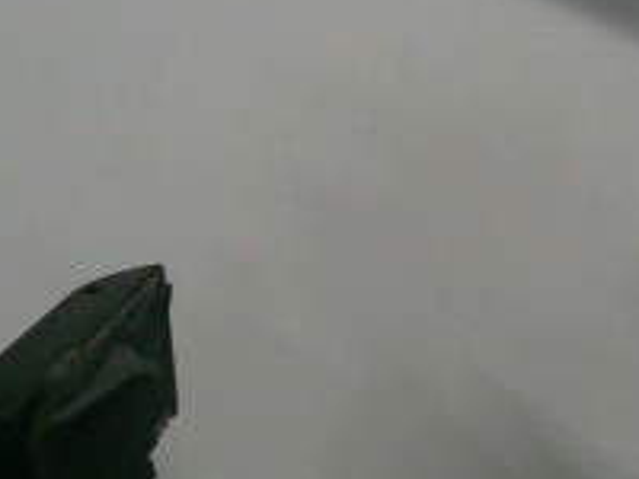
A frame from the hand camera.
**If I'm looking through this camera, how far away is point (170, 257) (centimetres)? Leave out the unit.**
15.8

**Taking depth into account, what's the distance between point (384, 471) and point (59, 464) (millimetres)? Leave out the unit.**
75

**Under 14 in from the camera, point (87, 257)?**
yes

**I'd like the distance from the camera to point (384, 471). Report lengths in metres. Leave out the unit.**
0.128

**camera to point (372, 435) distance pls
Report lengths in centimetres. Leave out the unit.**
13.2

